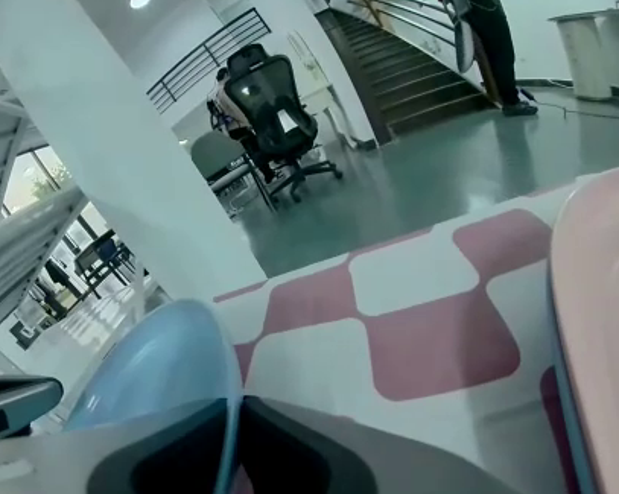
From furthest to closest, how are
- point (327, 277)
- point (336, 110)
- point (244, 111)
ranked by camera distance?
point (336, 110), point (244, 111), point (327, 277)

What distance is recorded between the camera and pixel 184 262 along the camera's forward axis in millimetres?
579

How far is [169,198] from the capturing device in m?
0.545

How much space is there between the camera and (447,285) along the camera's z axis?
0.160m

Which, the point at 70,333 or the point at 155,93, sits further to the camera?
the point at 155,93

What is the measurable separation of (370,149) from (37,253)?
257.3 centimetres

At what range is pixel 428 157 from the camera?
1515mm

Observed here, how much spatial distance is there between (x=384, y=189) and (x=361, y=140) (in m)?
1.202

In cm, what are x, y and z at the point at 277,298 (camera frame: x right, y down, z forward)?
(-3.0, 5.1, 22.2)

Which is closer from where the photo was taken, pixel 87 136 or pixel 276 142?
pixel 87 136

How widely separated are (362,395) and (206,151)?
1.696m

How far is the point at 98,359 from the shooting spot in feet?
1.183

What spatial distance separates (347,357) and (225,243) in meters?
0.650

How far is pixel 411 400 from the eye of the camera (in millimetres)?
104

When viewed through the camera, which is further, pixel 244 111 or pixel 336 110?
pixel 336 110

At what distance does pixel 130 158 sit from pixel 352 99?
2.183m

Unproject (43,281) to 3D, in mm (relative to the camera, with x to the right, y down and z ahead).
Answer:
(-5175, 478, 2532)

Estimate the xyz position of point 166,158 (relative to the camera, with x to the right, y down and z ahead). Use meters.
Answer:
(-0.388, -0.270, 0.558)

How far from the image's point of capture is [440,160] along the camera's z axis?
4.601 ft

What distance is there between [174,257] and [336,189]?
4.436ft

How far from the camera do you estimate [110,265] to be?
7.084ft

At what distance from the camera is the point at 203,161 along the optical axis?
4.785 feet

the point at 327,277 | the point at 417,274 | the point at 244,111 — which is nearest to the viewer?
the point at 417,274
